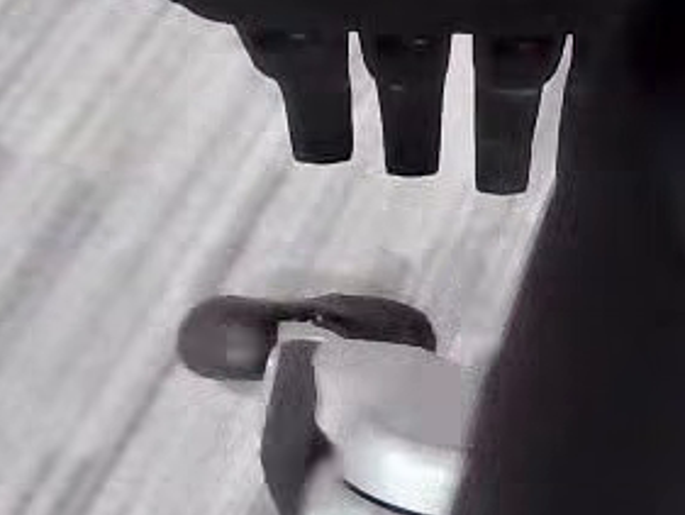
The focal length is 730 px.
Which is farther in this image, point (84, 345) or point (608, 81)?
point (84, 345)

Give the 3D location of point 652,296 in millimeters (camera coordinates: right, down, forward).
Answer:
(35, 5, 80)

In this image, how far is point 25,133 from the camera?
69.6 centimetres

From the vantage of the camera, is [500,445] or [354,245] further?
[354,245]

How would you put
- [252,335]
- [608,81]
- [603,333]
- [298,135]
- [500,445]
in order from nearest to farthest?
[608,81], [603,333], [500,445], [298,135], [252,335]

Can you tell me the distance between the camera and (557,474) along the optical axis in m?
0.103

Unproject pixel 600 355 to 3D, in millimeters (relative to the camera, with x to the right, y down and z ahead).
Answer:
(32, 12, 90)

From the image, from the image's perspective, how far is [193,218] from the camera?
0.688 meters

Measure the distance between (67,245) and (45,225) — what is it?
0.025 meters

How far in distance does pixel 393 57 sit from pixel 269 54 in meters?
0.022

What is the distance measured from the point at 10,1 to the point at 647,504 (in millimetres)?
742

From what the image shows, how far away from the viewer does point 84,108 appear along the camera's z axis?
69.7 cm

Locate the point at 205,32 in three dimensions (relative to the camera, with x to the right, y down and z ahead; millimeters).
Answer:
(-124, -209, 701)

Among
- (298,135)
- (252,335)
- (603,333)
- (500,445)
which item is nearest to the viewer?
(603,333)

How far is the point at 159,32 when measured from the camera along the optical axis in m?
0.701

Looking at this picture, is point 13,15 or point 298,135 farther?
point 13,15

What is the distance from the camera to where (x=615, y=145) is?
0.059m

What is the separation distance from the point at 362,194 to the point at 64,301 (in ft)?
0.843

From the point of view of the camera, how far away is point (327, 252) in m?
0.686

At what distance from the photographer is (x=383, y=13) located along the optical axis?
6.5 cm

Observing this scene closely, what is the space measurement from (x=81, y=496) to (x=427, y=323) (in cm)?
30.3

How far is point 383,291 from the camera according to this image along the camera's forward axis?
0.683m

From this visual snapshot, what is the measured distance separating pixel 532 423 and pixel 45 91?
26.74 inches
